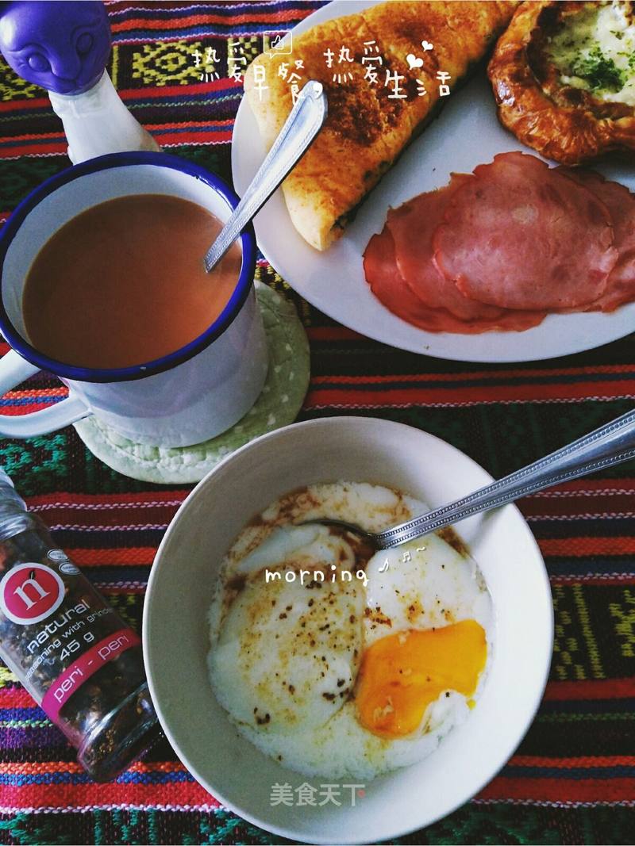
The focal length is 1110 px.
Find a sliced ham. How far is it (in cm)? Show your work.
Position in the image: (415, 306)
Endpoints: (364, 267), (527, 328)
Size in the image = √((527 - 364)² + (328 - 267)²) = 174 px
True size ≈ 7.6 cm
Depth = focal length · true size / size in the image = 1110 · 7.6 / 174 = 48.5 cm
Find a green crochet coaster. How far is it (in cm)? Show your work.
Position in the image: (244, 431)
Endpoints: (124, 474), (308, 347)
Size in the image = √((308 - 124)² + (474 - 347)²) = 224 px
True size ≈ 9.7 cm
Depth = focal length · true size / size in the image = 1110 · 9.7 / 224 = 48.1 cm
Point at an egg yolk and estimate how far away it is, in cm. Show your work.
Position in the image: (417, 674)
Endpoints: (357, 713), (484, 632)
Size in the image = √((484 - 357)² + (713 - 632)²) = 151 px
True size ≈ 5.7 cm
Depth = focal length · true size / size in the image = 1110 · 5.7 / 151 = 41.9 cm
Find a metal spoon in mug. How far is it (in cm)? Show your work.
Position in the image: (275, 166)
Endpoints: (206, 270), (324, 89)
Size in the image = √((324 - 206)² + (270 - 89)²) = 216 px
True size ≈ 7.4 cm
Depth = focal length · true size / size in the image = 1110 · 7.4 / 216 = 38.0 cm
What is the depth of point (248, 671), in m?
0.421
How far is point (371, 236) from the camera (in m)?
0.512
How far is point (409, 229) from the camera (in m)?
0.507
